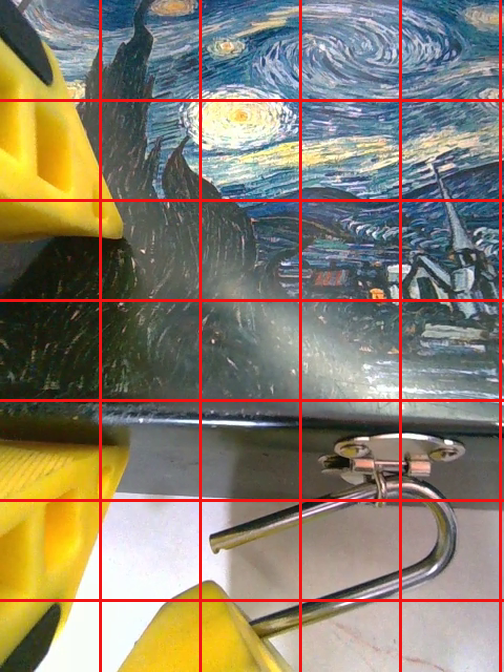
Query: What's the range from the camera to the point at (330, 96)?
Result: approx. 11.5 centimetres
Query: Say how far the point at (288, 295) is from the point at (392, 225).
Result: approx. 3.0 centimetres
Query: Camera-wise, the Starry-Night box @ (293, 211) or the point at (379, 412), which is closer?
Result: the point at (379, 412)
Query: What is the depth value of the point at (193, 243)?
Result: approx. 8.7 centimetres
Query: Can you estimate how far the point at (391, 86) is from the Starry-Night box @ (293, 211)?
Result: approx. 5.9 centimetres
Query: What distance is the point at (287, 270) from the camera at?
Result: approx. 8.3 centimetres
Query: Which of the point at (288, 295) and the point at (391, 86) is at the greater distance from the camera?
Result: the point at (391, 86)
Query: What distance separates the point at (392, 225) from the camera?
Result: approx. 8.9 centimetres
